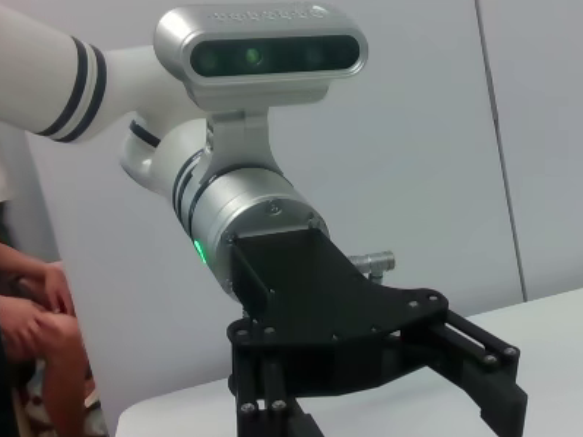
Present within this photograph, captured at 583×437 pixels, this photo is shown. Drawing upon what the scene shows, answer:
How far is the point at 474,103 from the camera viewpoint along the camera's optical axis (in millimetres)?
807

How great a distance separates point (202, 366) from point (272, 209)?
0.429 m

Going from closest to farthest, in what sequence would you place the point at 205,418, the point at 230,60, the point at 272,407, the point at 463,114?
the point at 272,407 → the point at 230,60 → the point at 205,418 → the point at 463,114

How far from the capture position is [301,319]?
1.216 feet

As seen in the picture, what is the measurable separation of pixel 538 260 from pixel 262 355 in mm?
540

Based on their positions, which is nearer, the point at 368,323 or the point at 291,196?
the point at 368,323

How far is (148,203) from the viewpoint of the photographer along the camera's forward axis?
808 millimetres

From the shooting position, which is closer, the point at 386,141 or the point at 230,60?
the point at 230,60

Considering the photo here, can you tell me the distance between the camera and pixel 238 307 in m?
0.826

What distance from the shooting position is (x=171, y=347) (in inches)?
32.84

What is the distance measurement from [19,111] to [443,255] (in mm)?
461

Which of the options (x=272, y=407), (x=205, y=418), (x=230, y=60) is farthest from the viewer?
(x=205, y=418)

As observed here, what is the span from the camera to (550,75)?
0.804 metres

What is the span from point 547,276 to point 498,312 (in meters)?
0.088

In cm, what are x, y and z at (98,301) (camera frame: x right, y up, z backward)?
(-17.4, -7.6, -82.3)

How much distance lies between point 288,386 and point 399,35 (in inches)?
19.71

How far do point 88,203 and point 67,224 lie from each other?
2.6 centimetres

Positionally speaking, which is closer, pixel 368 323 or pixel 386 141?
pixel 368 323

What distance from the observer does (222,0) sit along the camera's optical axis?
2.570ft

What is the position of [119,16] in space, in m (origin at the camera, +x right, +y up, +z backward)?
(-0.147, 0.173, -0.781)

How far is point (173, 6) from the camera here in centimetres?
78.3

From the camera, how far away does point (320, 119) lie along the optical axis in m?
0.805

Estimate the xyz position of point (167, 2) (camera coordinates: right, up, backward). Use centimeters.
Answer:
(-10.6, 18.7, -78.1)
